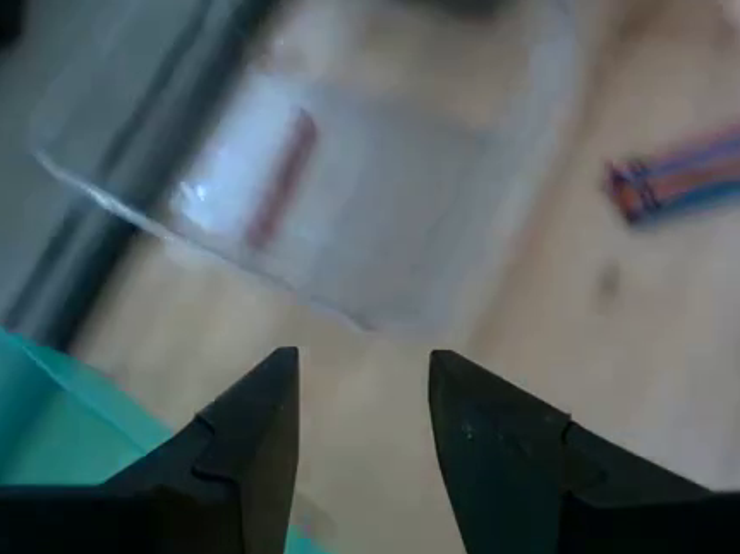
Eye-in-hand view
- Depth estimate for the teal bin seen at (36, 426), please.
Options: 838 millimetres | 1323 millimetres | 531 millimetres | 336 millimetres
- 336 millimetres
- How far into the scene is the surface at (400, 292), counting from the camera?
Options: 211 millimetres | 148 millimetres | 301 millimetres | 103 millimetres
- 301 millimetres
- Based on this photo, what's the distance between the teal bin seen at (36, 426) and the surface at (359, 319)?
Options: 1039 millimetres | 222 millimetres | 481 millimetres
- 222 millimetres
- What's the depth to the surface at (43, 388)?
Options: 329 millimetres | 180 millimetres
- 329 millimetres
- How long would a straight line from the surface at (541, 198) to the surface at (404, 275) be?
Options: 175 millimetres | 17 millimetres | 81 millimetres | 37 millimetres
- 81 millimetres
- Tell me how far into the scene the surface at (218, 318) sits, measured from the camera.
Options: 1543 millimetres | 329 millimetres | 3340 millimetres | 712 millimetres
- 329 millimetres
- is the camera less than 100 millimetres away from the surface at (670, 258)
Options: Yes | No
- No
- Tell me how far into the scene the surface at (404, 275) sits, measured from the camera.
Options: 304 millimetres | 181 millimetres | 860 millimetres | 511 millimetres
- 304 millimetres
